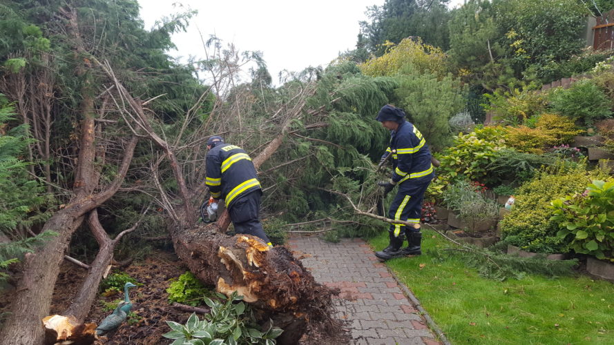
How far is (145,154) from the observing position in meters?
5.55

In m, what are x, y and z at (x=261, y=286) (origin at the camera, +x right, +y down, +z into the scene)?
(-0.33, 0.81, 2.59)

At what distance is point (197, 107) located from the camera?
5.99 metres

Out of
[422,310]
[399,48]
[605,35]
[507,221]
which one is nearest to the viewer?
[422,310]

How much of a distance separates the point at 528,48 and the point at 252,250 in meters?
11.0

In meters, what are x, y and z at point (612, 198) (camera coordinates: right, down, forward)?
(3.16, 0.27, 3.75)

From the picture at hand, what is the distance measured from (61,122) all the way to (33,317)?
2.94 m

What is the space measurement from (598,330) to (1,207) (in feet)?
16.2

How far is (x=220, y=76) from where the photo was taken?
569 centimetres

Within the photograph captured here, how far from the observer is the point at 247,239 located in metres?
3.08

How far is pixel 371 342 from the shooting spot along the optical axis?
3012 millimetres

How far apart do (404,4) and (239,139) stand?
2651cm

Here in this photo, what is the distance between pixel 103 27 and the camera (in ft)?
16.6

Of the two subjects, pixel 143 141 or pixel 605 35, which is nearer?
pixel 143 141

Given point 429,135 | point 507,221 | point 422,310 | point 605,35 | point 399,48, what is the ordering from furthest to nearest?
point 399,48 → point 605,35 → point 429,135 → point 507,221 → point 422,310

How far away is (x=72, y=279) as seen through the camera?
4137 millimetres

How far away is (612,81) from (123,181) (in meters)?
8.05

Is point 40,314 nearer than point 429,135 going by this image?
Yes

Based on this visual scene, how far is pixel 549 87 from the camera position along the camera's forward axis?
838 centimetres

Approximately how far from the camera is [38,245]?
346 centimetres

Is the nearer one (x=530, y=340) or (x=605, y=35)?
(x=530, y=340)

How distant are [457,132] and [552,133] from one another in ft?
8.37

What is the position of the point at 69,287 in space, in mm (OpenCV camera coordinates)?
(-2602, 1259, 3979)
